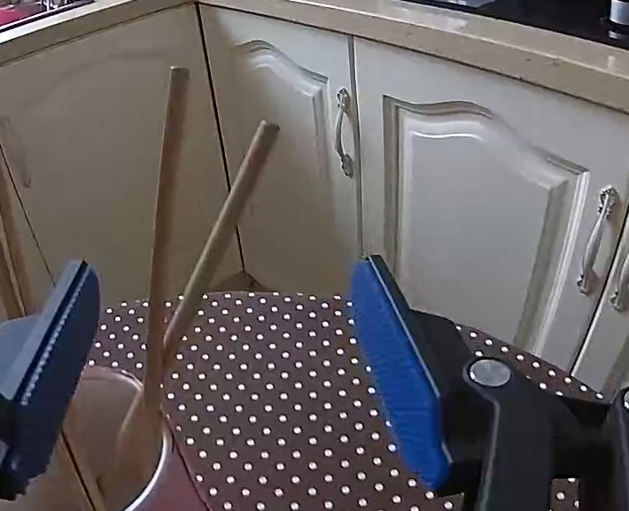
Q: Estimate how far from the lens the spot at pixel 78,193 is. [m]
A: About 0.967 m
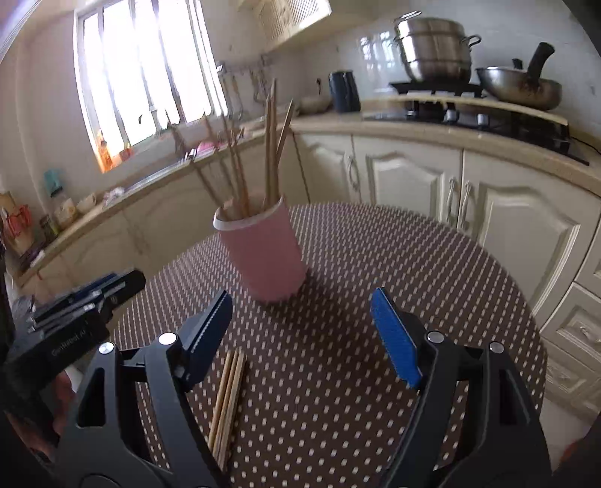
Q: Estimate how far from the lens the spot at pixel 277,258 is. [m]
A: About 0.248 m
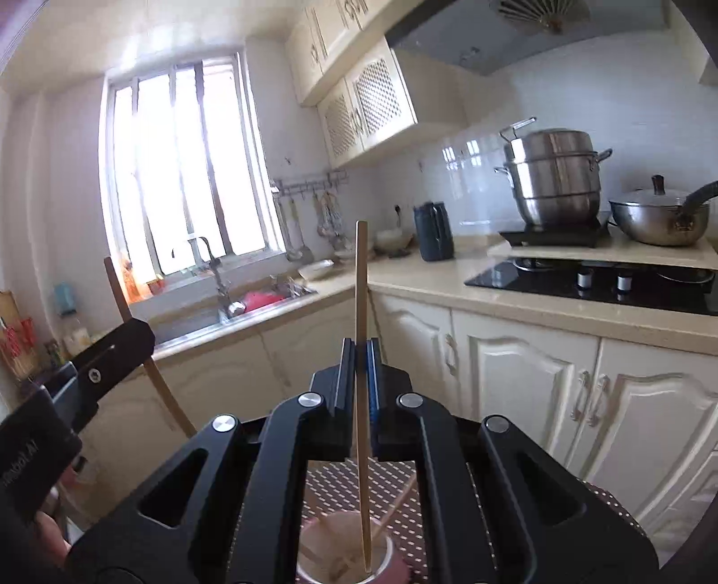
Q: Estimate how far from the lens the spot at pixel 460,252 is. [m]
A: About 1.161 m
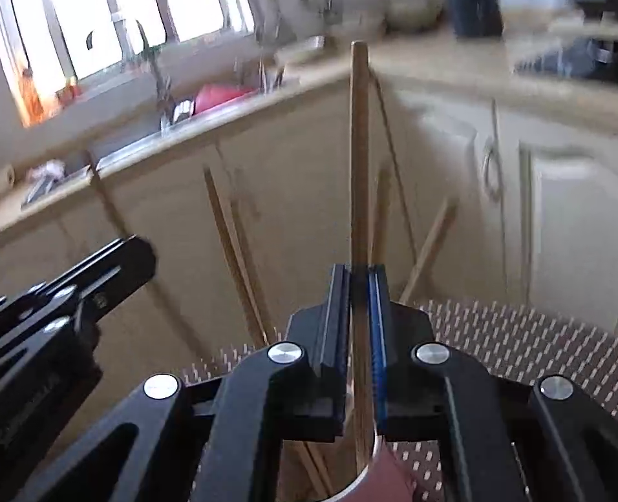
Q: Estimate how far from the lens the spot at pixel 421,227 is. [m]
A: About 1.142 m
